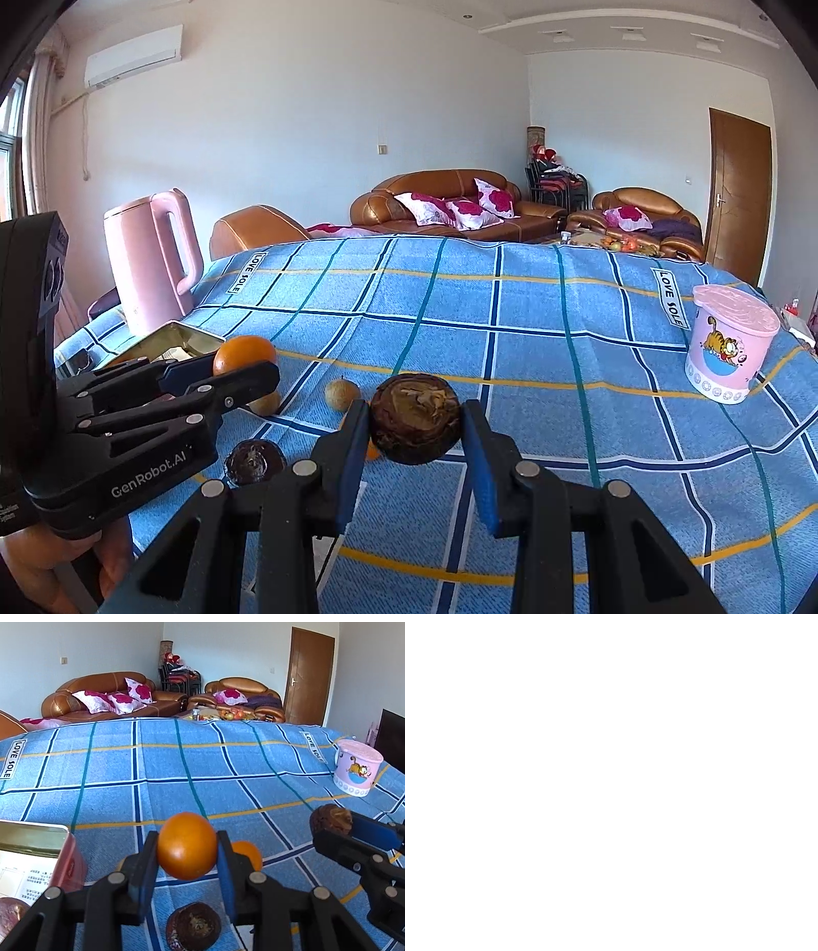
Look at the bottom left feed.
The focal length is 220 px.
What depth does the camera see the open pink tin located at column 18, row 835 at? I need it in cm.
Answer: Looks like 14.9 cm.
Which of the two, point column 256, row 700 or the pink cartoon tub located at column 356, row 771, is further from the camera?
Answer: Point column 256, row 700 is deeper.
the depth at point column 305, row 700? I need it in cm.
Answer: Point column 305, row 700 sits about 359.1 cm away.
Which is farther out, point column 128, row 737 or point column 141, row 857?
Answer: I think point column 128, row 737.
